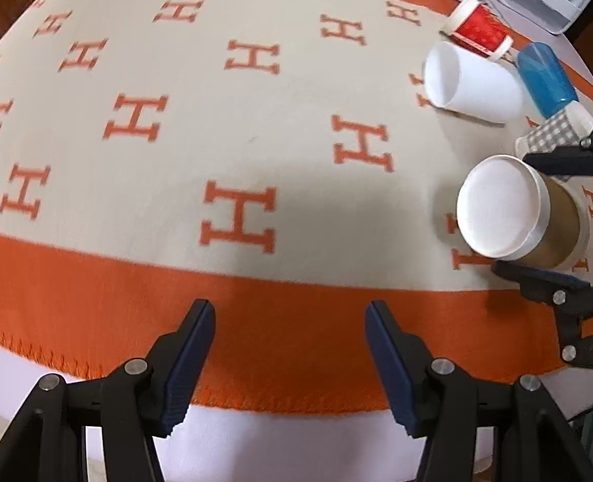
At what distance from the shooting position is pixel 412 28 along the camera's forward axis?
0.300 meters

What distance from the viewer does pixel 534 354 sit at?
0.663 ft

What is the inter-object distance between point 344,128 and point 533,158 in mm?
145

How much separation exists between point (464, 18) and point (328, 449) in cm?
43.5

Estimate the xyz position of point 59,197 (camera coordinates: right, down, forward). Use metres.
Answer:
(-0.171, -0.028, 0.179)

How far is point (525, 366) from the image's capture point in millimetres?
198

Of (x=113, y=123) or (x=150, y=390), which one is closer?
(x=150, y=390)

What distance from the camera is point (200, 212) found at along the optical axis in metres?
0.194

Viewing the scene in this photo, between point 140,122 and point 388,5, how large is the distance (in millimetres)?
336

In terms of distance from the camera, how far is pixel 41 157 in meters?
0.184

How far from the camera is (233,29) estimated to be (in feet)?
0.819

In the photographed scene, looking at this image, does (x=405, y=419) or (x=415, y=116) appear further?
(x=415, y=116)

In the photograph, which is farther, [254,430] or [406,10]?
[406,10]

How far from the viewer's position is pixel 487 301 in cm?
20.9

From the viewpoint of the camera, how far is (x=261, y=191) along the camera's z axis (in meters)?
0.205

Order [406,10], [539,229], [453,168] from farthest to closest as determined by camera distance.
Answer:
[406,10], [453,168], [539,229]

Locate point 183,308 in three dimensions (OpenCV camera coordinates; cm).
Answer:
(-6.6, 4.0, 17.6)

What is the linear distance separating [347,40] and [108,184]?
25.7 cm

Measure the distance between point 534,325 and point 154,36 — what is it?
439 mm

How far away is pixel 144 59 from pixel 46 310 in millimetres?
221

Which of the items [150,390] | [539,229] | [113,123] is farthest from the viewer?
[113,123]

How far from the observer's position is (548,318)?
8.44 inches

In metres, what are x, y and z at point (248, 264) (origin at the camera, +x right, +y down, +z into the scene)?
(-0.029, 0.014, 0.190)
